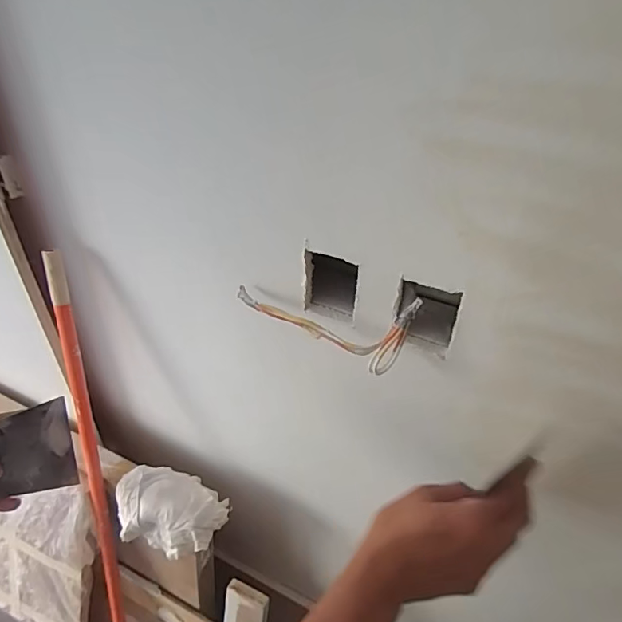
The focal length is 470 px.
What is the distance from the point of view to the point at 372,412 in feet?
1.848

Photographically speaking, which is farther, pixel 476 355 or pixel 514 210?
pixel 476 355

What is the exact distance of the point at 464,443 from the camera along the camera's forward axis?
515 mm

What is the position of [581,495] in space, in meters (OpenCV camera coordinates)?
(0.277, 0.189, 0.484)

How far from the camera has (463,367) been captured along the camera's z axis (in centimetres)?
46.4

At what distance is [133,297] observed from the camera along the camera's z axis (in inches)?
26.70

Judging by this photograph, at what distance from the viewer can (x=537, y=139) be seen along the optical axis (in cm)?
32.8

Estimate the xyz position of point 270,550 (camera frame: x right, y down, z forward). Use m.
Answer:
(-0.089, 0.527, 1.040)

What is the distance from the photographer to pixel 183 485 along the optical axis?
0.745 m

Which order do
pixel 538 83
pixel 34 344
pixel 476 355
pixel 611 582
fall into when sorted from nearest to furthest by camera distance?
pixel 538 83 < pixel 476 355 < pixel 611 582 < pixel 34 344

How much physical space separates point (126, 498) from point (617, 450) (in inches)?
25.79

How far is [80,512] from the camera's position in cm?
75.7

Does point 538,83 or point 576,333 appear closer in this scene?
point 538,83

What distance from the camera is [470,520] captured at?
381mm

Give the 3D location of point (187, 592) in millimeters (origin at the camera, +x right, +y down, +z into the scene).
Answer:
(-222, 509, 854)

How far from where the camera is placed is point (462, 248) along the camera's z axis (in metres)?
0.397

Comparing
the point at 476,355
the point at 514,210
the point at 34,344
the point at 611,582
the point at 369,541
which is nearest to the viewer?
the point at 514,210

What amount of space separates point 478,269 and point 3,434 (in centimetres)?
44.0

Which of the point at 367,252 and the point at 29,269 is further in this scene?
the point at 29,269

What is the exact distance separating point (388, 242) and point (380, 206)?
3.3 centimetres

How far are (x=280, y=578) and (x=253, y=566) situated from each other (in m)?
0.066

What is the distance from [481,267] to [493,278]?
0.013m

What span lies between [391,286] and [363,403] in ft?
0.583
